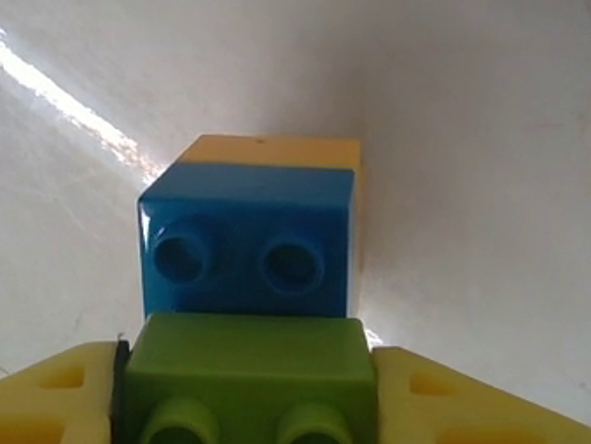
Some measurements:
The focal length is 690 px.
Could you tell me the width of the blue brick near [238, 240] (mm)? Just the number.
30
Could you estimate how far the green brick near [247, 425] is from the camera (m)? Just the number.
0.08
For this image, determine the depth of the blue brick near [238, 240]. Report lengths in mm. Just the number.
97
